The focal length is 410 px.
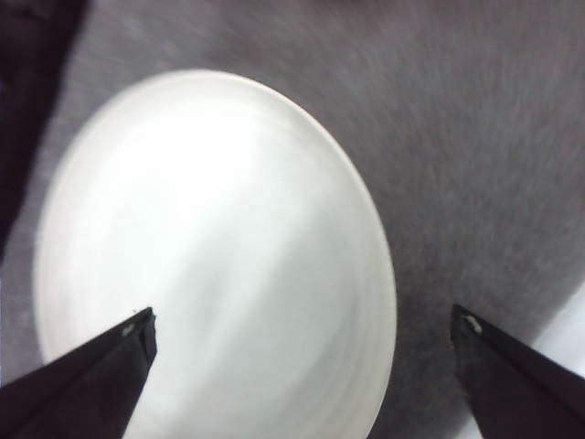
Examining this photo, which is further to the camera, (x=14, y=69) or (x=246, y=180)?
(x=14, y=69)

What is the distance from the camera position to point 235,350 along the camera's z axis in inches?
8.02

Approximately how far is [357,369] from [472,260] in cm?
6.5

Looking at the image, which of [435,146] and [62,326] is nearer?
[435,146]

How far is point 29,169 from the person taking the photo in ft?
0.913

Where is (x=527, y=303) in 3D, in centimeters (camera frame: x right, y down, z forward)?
(8.2, 3.1, 15.3)

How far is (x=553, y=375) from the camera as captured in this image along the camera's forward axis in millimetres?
85

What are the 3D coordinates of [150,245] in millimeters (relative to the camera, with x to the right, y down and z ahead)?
(-85, 15, 229)

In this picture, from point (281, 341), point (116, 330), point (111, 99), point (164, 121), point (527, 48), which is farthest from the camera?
point (111, 99)

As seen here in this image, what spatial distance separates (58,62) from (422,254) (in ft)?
0.807

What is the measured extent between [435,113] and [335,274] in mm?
79

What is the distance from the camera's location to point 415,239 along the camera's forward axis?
6.70 inches

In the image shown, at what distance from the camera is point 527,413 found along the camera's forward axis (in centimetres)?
8.6

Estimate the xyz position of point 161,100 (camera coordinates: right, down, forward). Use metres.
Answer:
(-0.077, -0.064, 0.226)

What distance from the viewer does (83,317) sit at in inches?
9.52

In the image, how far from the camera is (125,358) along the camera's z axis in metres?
0.101

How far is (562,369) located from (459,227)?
82 millimetres

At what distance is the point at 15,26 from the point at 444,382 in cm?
29.3

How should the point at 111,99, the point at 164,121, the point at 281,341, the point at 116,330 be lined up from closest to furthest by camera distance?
1. the point at 116,330
2. the point at 281,341
3. the point at 164,121
4. the point at 111,99

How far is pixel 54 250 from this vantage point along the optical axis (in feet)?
0.785

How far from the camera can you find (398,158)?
175 mm

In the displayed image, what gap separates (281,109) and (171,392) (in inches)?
6.22
